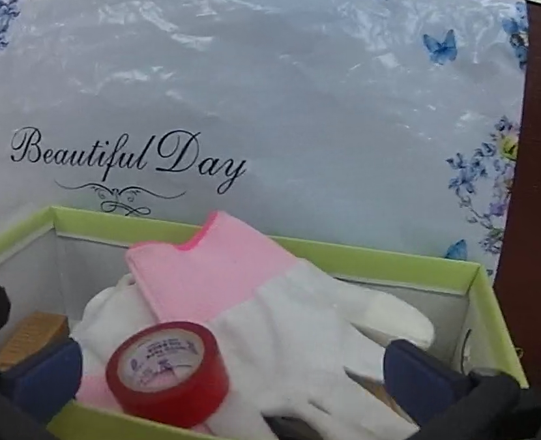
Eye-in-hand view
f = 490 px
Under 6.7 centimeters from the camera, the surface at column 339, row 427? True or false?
False.

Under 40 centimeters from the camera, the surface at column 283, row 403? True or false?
True.

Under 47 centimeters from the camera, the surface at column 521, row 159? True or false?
True.

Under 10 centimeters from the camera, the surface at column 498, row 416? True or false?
True.

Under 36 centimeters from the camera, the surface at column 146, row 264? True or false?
True.

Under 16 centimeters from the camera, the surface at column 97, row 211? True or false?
False.

